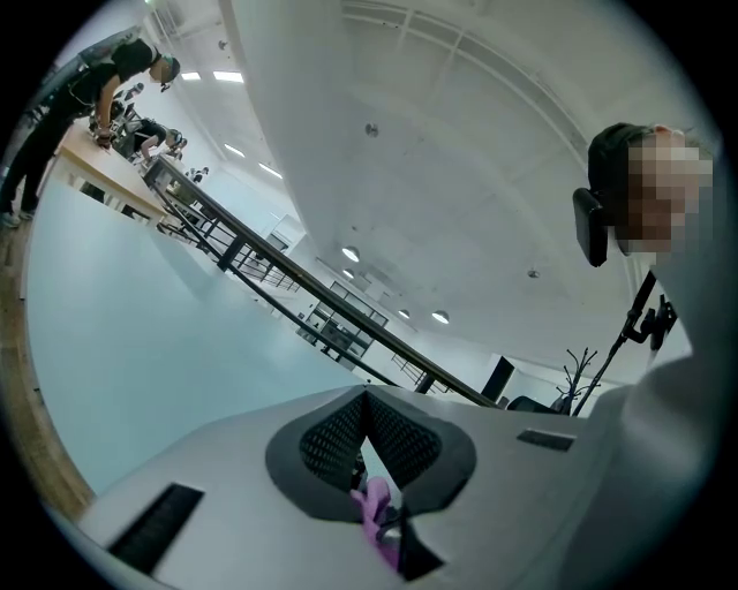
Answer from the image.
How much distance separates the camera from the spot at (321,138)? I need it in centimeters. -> 228.8cm
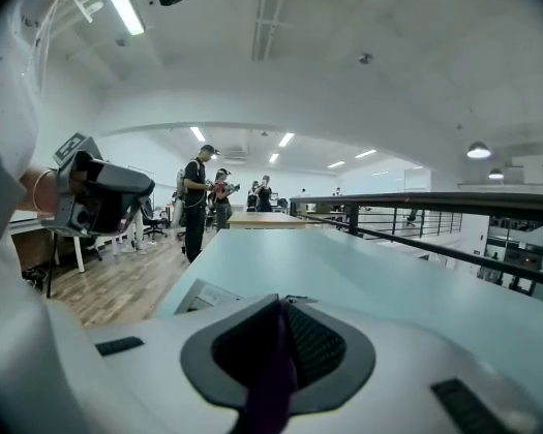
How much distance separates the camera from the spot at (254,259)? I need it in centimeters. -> 51.1cm
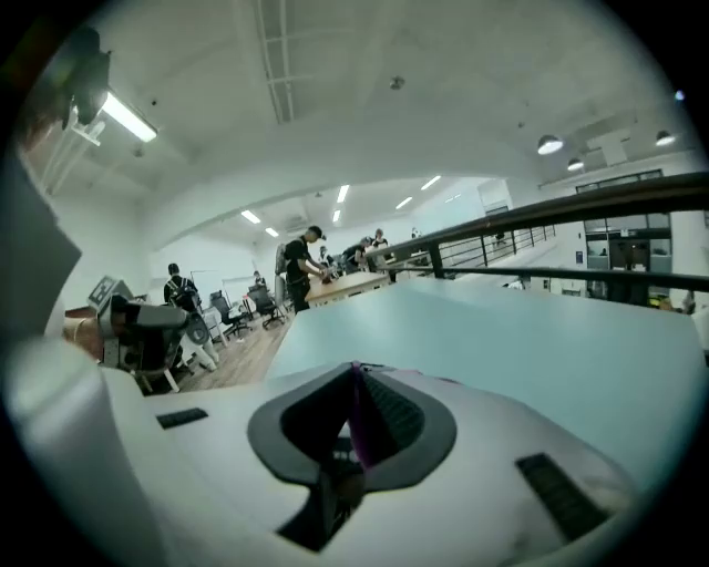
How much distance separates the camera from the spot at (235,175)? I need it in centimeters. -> 191.6cm
